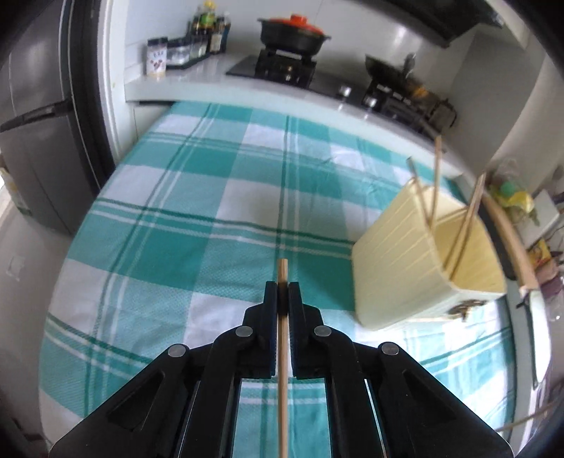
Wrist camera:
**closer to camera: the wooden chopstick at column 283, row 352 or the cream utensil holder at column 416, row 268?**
the wooden chopstick

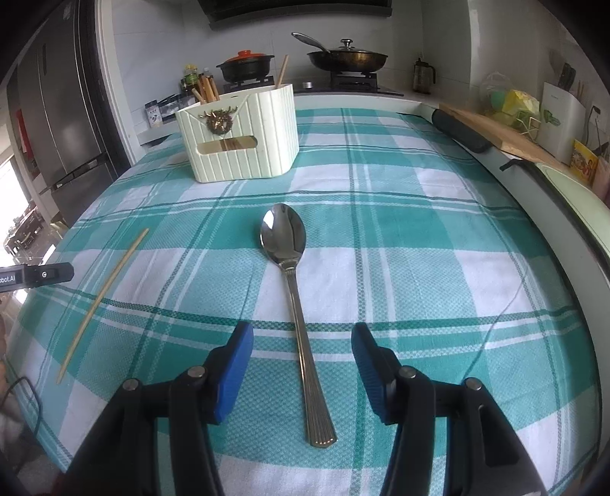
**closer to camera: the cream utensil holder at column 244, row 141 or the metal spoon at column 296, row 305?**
the metal spoon

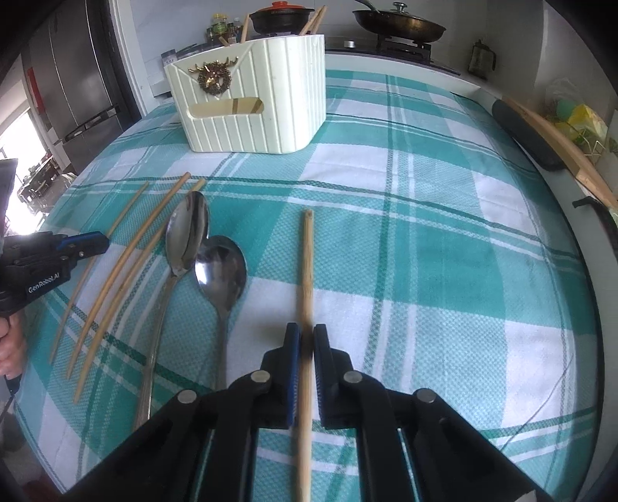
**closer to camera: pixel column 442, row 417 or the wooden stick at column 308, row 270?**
pixel column 442, row 417

